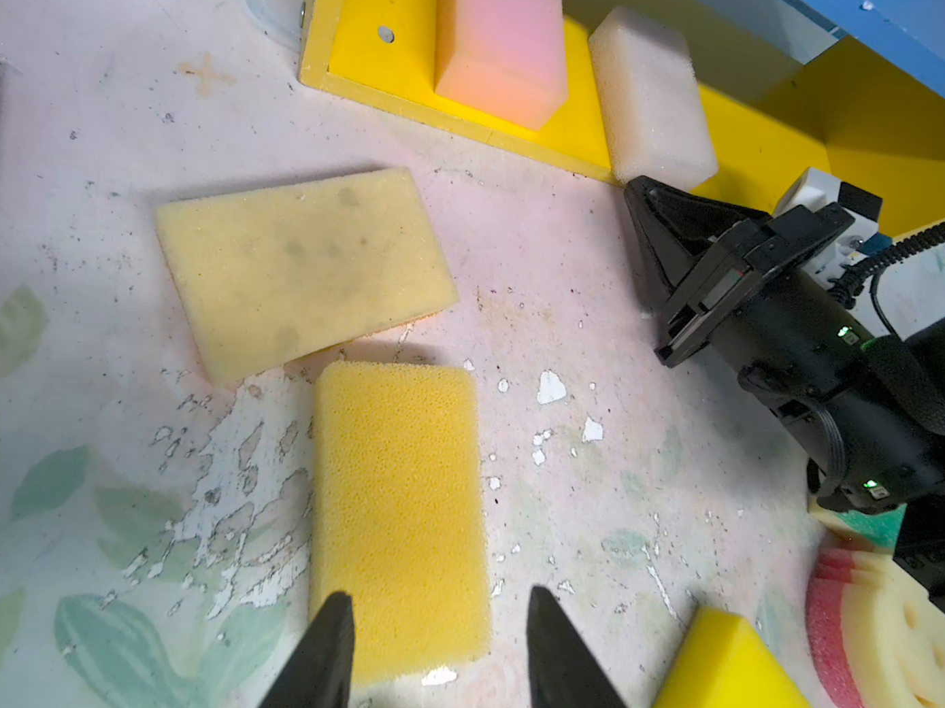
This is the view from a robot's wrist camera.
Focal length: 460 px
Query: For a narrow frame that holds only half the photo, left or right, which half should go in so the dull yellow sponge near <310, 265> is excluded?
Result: right
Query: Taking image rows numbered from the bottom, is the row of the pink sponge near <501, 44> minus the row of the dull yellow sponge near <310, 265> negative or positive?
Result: positive
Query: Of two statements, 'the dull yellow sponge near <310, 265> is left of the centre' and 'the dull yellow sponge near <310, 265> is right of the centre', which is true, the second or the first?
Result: the first
